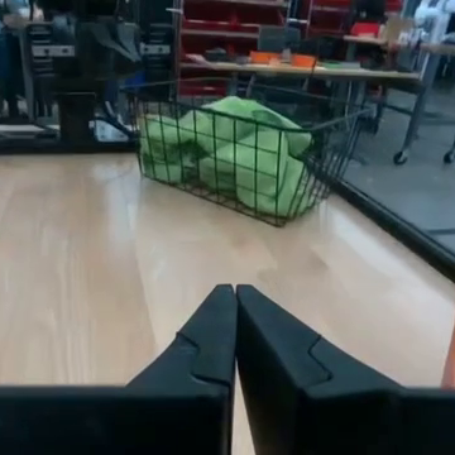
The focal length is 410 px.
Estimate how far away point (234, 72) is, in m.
2.756
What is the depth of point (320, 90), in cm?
365.1
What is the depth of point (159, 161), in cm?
56.2
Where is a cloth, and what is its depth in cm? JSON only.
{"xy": [234, 145], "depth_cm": 47.1}
